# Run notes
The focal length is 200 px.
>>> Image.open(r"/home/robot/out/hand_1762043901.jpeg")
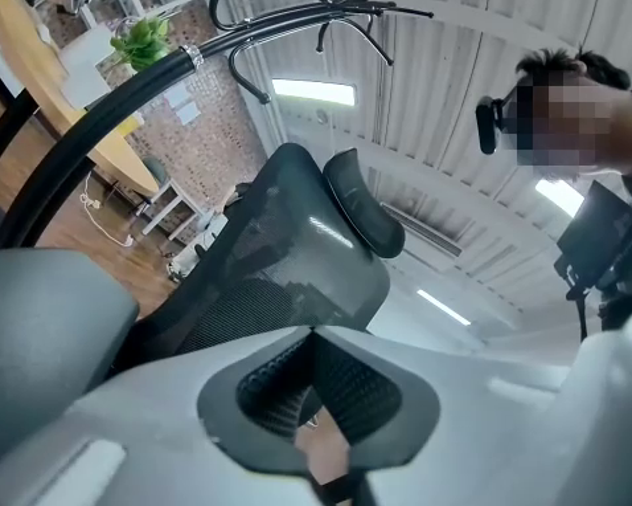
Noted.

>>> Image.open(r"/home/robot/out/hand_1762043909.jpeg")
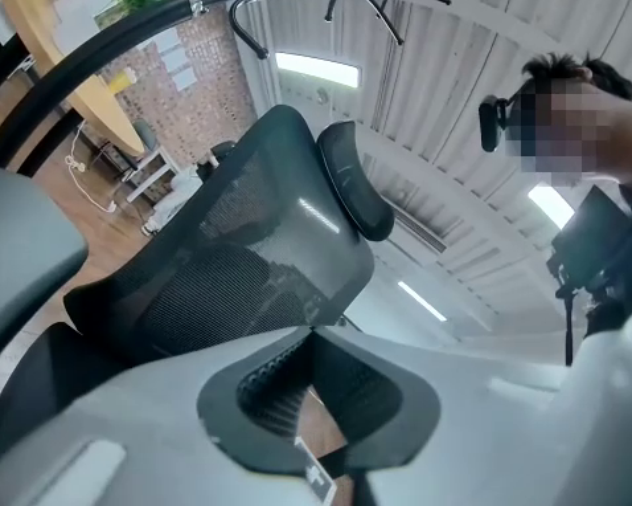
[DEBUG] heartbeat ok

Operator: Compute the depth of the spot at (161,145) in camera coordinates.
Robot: 2.05 metres
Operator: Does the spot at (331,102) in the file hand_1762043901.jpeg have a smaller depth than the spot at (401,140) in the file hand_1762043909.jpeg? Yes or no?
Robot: yes
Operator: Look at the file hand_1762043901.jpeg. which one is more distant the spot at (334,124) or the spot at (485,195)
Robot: the spot at (334,124)
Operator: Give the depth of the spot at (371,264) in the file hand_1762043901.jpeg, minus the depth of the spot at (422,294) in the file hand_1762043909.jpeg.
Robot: -3.14 metres
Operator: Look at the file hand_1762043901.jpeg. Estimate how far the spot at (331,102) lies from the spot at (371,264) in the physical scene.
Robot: 1.86 metres
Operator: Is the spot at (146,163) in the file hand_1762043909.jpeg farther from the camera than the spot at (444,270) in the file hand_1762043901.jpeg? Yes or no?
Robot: no
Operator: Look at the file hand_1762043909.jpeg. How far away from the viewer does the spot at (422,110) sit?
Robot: 1.59 metres
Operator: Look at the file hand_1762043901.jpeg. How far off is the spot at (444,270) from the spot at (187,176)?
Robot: 4.19 metres
